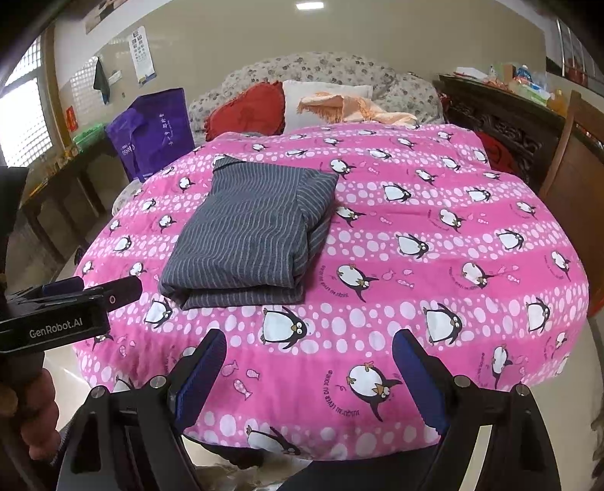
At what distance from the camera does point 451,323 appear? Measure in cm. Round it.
Around 23 cm.
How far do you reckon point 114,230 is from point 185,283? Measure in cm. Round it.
Around 40 cm.
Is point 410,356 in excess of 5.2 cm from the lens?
Yep.
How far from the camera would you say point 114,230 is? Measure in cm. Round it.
Around 46 cm.
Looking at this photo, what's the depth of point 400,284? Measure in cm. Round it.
Around 28 cm.
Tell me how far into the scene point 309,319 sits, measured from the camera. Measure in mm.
Around 254 mm.
